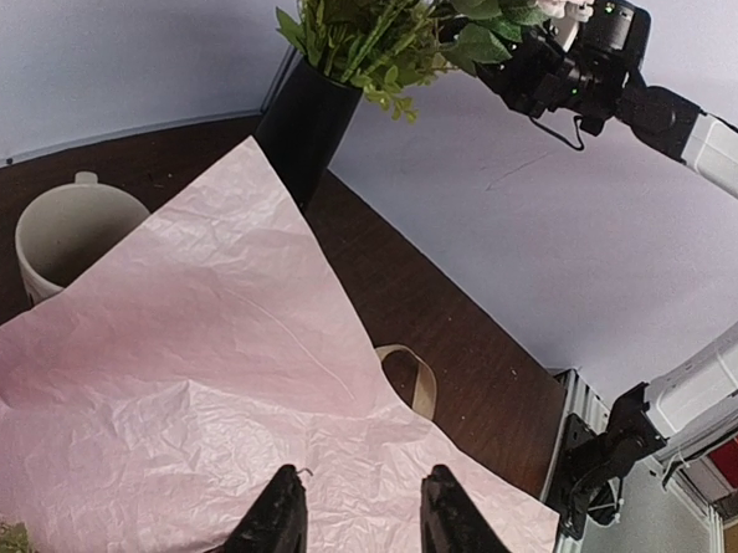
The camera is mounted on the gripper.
<question>Drag the paper at column 127, row 416 horizontally toward the nearest side edge of the frame. Which of its sides is at the front, left or right?</question>
<answer>left</answer>
<question>If the camera pans right, will the paper at column 127, row 416 drift toward the middle of the frame?</question>
<answer>no</answer>
